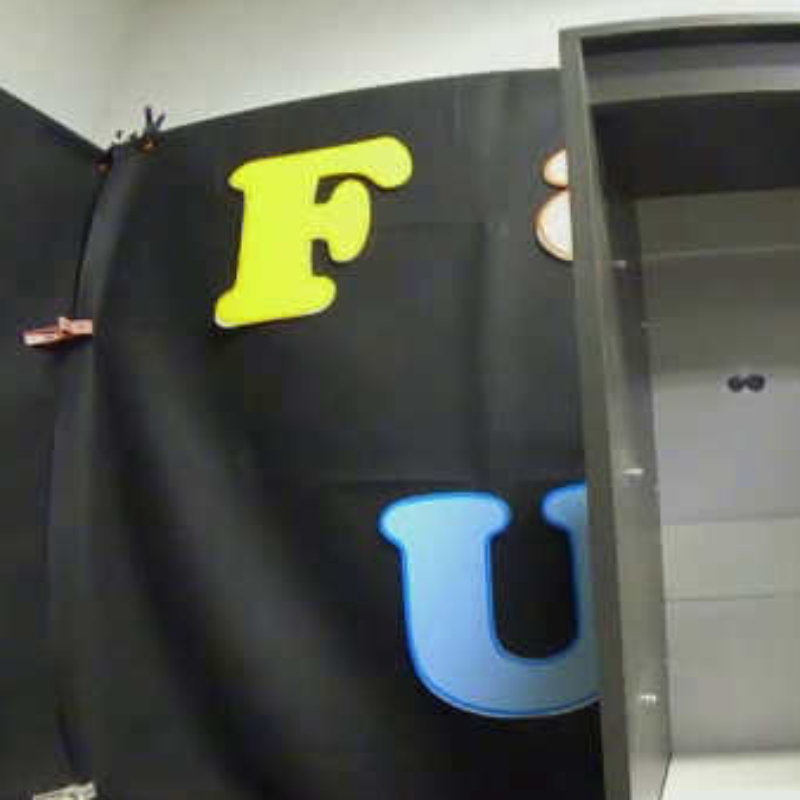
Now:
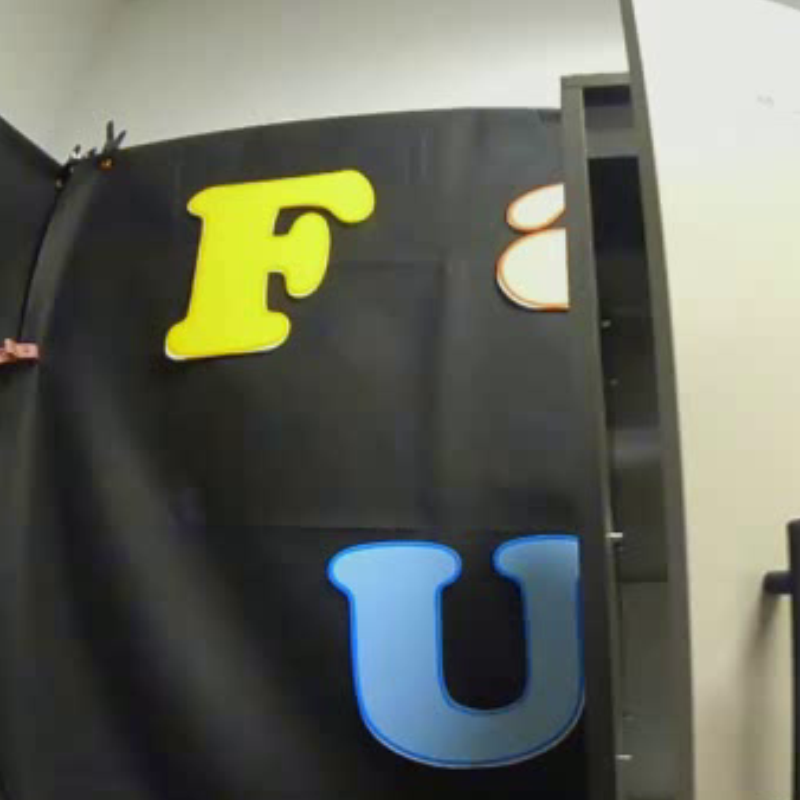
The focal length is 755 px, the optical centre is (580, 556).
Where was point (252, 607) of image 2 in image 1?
[309, 563]
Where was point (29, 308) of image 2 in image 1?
[82, 287]
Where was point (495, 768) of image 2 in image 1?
[548, 716]
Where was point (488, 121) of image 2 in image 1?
[519, 82]
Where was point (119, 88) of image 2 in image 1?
[155, 74]
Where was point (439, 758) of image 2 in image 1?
[492, 708]
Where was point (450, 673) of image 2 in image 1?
[501, 622]
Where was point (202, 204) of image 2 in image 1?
[243, 178]
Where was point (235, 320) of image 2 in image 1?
[281, 287]
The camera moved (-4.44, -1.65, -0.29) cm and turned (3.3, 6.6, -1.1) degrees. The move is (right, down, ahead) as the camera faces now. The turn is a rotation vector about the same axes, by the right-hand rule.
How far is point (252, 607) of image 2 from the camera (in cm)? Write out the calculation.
Same point in image 1: (309, 563)
Lens distortion: too large to triangulate
Depth by eye ≈ 86.9 cm
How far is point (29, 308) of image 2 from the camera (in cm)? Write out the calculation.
Same point in image 1: (82, 287)
Lens distortion: too large to triangulate
Depth by eye ≈ 86.2 cm
